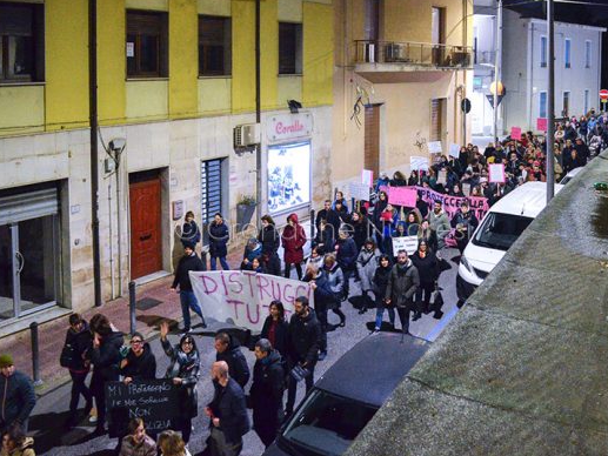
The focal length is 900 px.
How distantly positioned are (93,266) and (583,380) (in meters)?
13.6

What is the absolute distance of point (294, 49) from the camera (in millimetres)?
25665

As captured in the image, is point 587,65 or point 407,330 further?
point 587,65

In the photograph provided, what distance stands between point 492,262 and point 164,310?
252 inches

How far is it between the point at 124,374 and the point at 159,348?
4.04m

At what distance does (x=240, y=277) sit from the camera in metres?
14.7

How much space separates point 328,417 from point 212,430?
55.9 inches

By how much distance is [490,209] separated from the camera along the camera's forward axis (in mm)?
17664

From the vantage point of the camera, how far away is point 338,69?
2775cm

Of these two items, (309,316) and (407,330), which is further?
(407,330)

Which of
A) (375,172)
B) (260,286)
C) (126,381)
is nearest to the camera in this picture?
(126,381)

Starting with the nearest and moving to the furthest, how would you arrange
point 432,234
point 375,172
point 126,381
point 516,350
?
1. point 516,350
2. point 126,381
3. point 432,234
4. point 375,172

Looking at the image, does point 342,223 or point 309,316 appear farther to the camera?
point 342,223

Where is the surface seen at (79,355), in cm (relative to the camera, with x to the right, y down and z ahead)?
(-290, 165, 1167)

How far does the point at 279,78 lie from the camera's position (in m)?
24.5

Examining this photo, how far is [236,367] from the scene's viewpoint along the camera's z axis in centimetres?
1065

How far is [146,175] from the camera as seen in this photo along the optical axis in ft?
64.9

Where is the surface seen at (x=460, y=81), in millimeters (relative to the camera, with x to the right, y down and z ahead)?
(6609, -6187, 37859)

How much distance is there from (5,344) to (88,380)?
2.74 m

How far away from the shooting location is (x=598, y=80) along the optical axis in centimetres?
6716

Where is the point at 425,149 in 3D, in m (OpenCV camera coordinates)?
(4.76, -3.07, 35.23)

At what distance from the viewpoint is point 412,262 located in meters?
16.0

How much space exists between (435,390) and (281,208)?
65.1 feet
